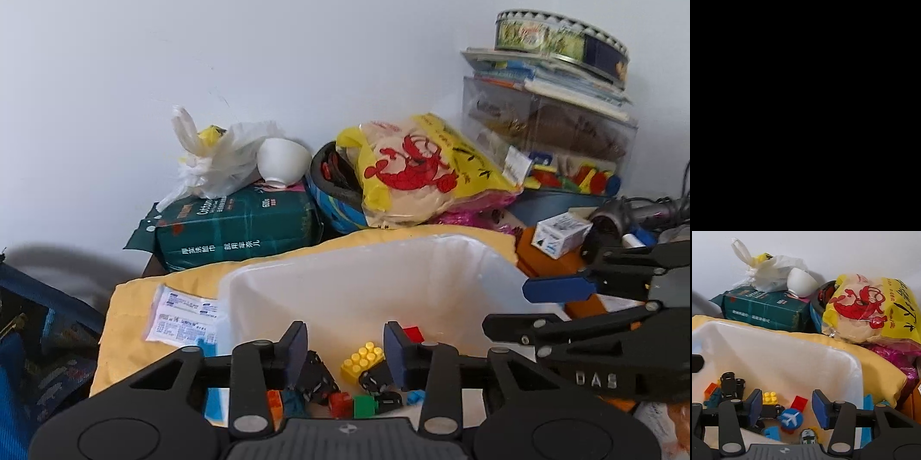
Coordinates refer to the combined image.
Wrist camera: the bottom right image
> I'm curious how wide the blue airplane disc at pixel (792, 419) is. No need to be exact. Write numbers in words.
Forty-one millimetres
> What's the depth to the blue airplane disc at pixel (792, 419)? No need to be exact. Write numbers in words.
Two hundred ninety-nine millimetres
